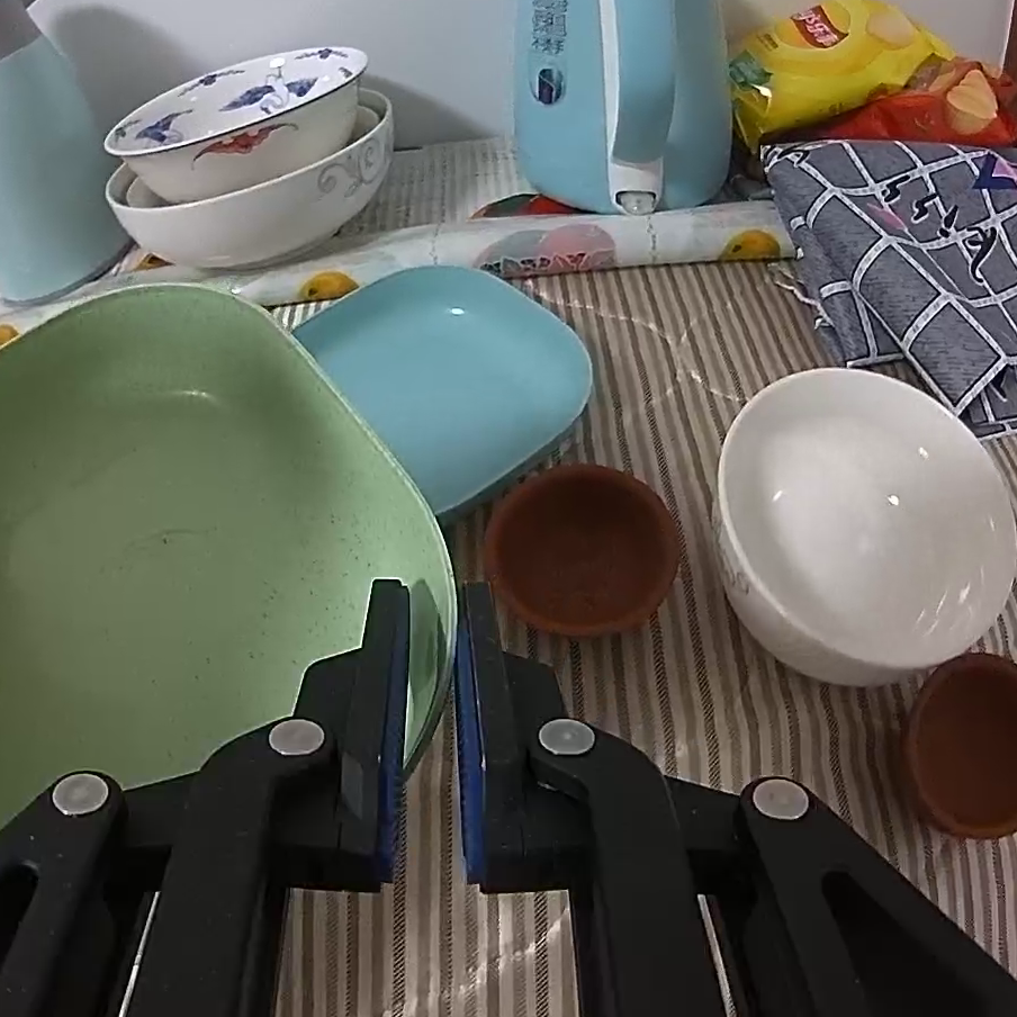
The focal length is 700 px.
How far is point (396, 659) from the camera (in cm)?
9.4
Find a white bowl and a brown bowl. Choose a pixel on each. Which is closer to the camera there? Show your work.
White bowl: pixel (237, 128), depth ~ 33.7 cm
Brown bowl: pixel (582, 550), depth ~ 26.1 cm
Comparison: 26.1 < 33.7
Closer: brown bowl
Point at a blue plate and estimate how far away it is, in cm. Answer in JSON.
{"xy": [450, 362], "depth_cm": 34.4}
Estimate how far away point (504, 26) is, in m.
0.455
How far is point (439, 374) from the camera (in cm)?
34.1
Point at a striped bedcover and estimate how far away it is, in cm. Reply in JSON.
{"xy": [413, 977], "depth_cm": 17.6}
